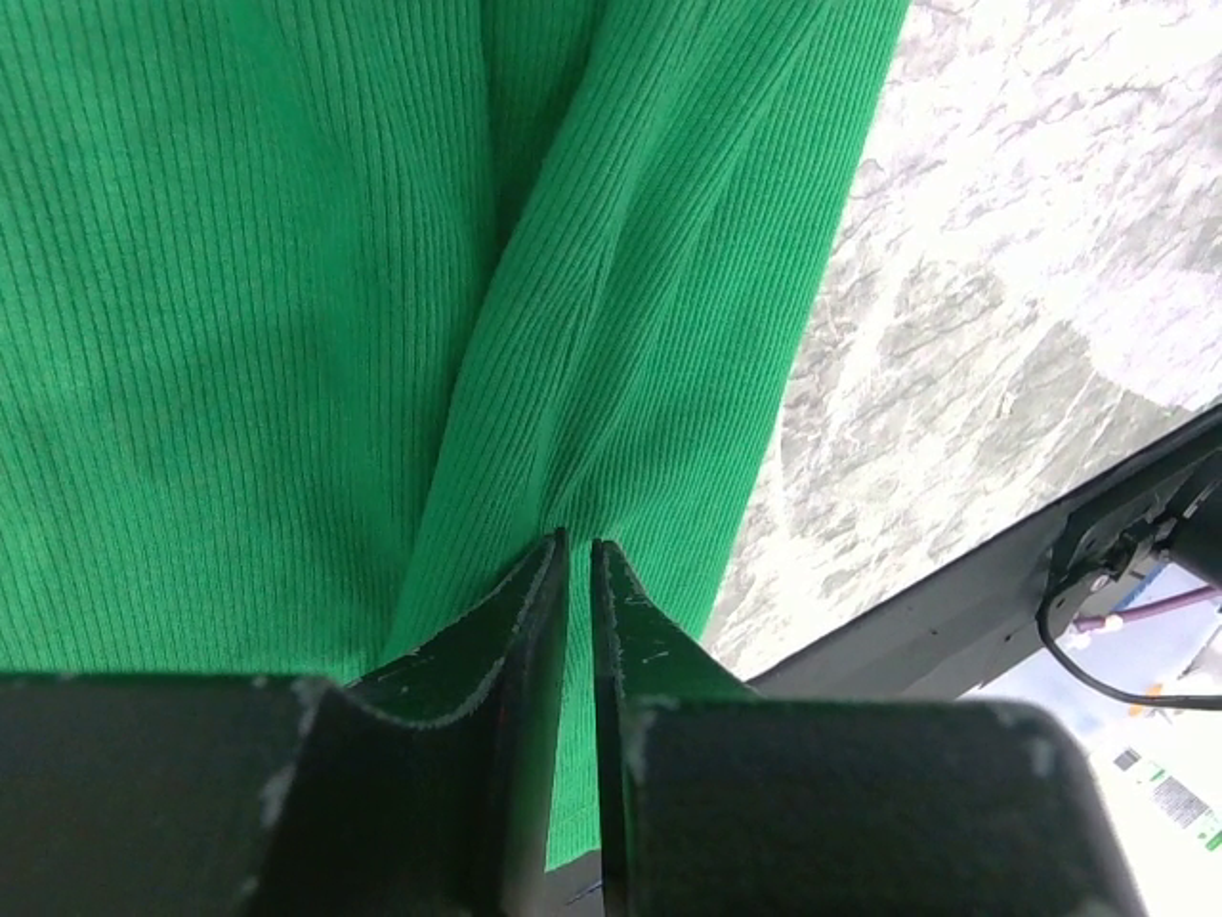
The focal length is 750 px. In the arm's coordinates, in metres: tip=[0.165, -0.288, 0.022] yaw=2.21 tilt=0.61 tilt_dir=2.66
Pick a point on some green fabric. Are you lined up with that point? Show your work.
Green fabric: at (388, 287)
Where the gripper would land if lowered straight down: (566, 537)
Error right in the picture ≈ -0.026 m
Error up in the picture ≈ 0.058 m
Picture right, in the arm's axes = (cos(yaw), sin(yaw)) = (cos(2.21), sin(2.21)) = (-0.597, 0.803)
Picture up, in the arm's axes = (-sin(yaw), cos(yaw)) = (-0.803, -0.597)
Move = error right × picture right + error up × picture up = -0.026 × (-0.597, 0.803) + 0.058 × (-0.803, -0.597) = (-0.031, -0.056) m
Goal = tip + move = (0.165, -0.288) + (-0.031, -0.056) = (0.134, -0.344) m
Length of the move = √((-0.031)² + (-0.056)²) = 0.064 m
Lined up (within 0.02 m)? 0.064 ≥ 0.02, so no
